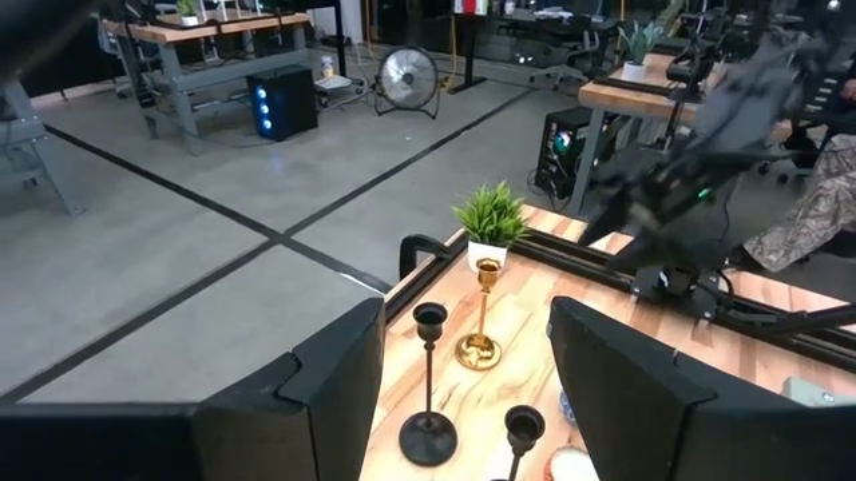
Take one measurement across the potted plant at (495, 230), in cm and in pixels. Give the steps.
True size ≈ 14.2 cm
Edge pixels: (483, 186), (504, 262)
Size in the image = √((504 - 483)² + (262 - 186)²) = 79 px
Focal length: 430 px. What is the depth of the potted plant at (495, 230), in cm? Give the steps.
Distance from the camera = focal length · true size / size in the image = 430 · 14.2 / 79 = 77.3 cm
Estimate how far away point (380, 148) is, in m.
3.722
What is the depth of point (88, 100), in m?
4.602
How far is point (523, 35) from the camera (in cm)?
515.7
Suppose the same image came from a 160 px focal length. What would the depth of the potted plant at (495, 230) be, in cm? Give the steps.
Distance from the camera = focal length · true size / size in the image = 160 · 14.2 / 79 = 28.8 cm
